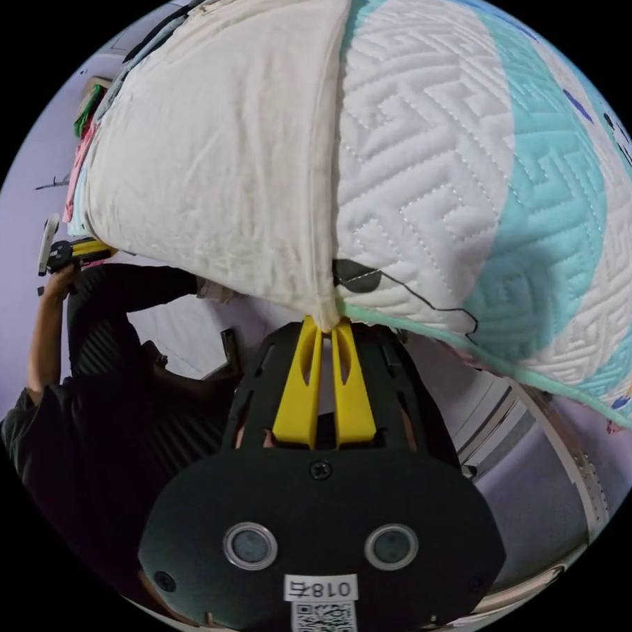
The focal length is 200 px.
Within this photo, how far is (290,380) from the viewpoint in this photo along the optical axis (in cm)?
7.6

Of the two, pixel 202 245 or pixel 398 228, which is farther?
pixel 202 245

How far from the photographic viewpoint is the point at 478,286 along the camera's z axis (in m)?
0.06

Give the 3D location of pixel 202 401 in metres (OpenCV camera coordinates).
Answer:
(-0.172, 0.126, 0.251)

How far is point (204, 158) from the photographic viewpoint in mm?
76

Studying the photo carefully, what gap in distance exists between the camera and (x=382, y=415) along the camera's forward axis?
2.46 inches

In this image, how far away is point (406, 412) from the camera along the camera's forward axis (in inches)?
2.51

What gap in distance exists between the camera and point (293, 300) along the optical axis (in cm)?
11.4

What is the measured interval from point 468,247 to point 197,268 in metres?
0.17

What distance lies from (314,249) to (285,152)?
45mm

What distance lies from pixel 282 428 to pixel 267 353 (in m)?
0.04

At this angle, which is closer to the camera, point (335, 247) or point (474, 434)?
point (335, 247)

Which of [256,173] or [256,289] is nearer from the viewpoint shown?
[256,173]

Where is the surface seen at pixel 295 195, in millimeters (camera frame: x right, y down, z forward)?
(-9, -51, 74)

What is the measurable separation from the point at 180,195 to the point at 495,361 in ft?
0.72

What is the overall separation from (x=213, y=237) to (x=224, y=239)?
1.1cm

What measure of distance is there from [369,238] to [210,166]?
0.300ft

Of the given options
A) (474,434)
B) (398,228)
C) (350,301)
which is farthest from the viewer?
(474,434)

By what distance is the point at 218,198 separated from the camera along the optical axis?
90mm

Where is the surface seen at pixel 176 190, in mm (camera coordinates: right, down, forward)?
(-91, -81, 94)

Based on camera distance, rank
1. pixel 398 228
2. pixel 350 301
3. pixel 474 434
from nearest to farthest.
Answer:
pixel 398 228, pixel 350 301, pixel 474 434

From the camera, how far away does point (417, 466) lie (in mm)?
41

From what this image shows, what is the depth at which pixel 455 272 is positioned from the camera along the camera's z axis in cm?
6.4
